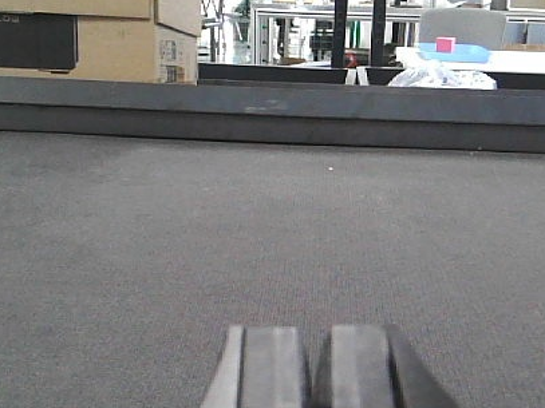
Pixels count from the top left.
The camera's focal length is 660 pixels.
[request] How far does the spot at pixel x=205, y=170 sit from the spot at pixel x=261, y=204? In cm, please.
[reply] About 13.7 cm.
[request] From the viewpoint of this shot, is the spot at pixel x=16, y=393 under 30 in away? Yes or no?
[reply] Yes.
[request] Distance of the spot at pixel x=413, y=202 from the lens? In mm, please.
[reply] About 694 mm.
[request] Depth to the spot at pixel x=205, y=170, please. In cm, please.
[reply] About 80.0 cm.
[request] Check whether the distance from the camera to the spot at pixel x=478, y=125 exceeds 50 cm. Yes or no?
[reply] Yes.
